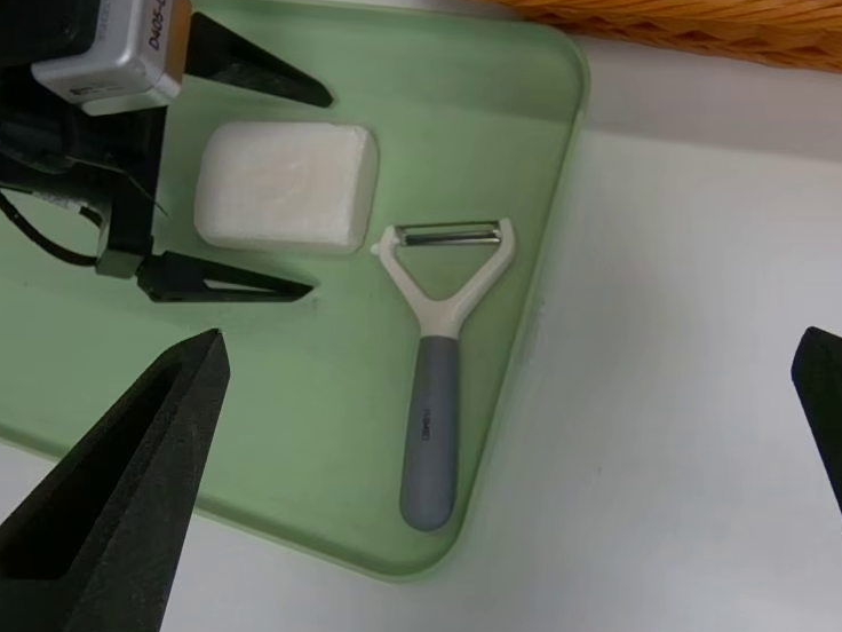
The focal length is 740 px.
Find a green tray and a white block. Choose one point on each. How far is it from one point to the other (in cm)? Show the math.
Green tray: at (13, 338), depth ≈ 41.8 cm
White block: at (287, 172), depth ≈ 35.4 cm
Gap across the image ≈ 18.5 cm
Depth gap = 41.8 - 35.4 = 6.4 cm
Distance = √(gap across the image² + depth gap²) = √(18.5² + 6.4²) = 19.6 cm
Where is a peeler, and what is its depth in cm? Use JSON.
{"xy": [430, 456], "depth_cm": 32.2}
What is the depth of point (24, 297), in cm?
42.0
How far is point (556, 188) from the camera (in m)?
0.344
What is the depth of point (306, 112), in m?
0.389
